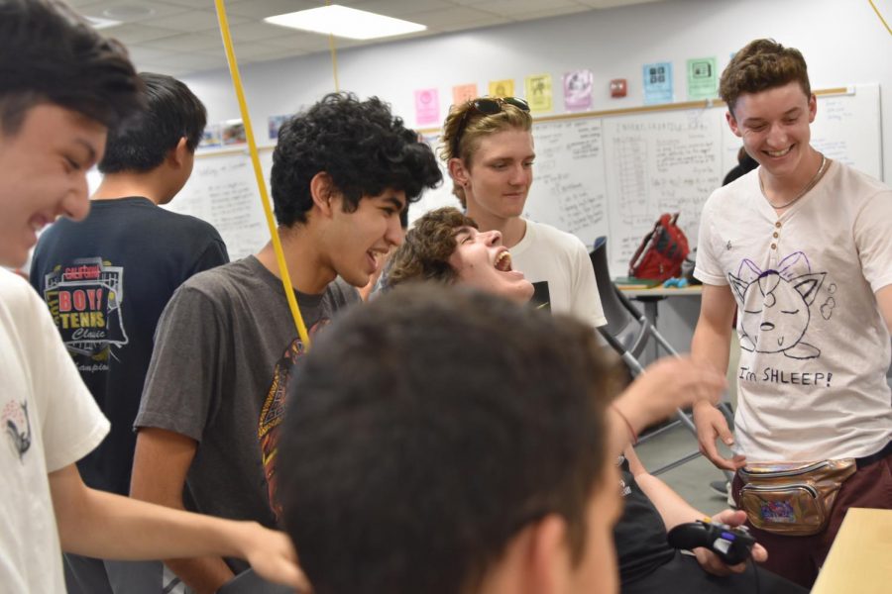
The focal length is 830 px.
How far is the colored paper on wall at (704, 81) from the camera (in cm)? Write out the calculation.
Edge pixels: (701, 57), (701, 99)
Real size ≈ 28.1 cm
Apparent size = 99 - 57 = 42 px
Depth = focal length · real size / apparent size = 830 · 28.1 / 42 = 555.3 cm
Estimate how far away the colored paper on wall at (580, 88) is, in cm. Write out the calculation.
Edge pixels: (578, 70), (578, 111)
Real size ≈ 29.6 cm
Apparent size = 111 - 70 = 41 px
Depth = focal length · real size / apparent size = 830 · 29.6 / 41 = 599.2 cm
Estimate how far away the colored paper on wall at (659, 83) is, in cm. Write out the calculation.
Edge pixels: (657, 62), (657, 104)
Real size ≈ 28.6 cm
Apparent size = 104 - 62 = 42 px
Depth = focal length · real size / apparent size = 830 · 28.6 / 42 = 565.2 cm
